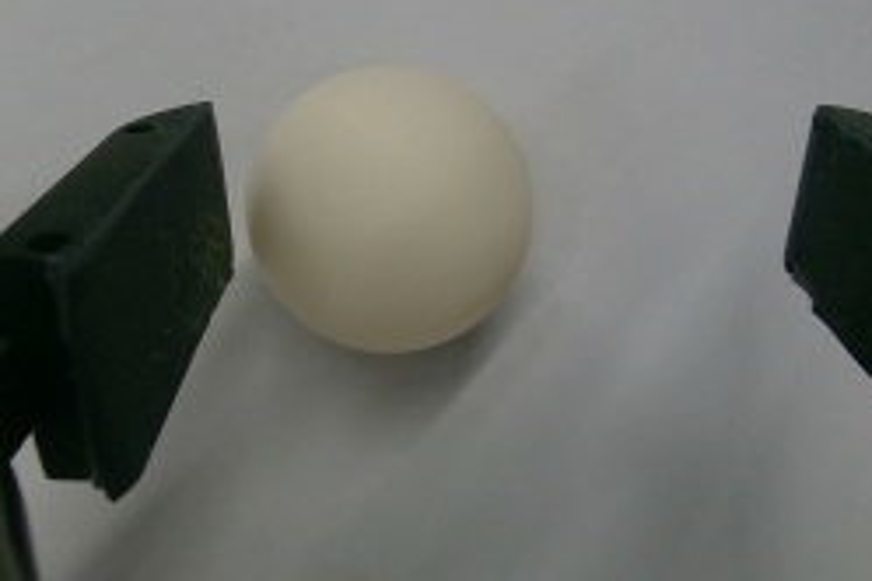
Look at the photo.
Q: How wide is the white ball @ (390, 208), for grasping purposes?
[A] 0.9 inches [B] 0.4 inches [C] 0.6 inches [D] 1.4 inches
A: D
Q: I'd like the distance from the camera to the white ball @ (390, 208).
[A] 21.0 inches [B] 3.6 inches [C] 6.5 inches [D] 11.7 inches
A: B
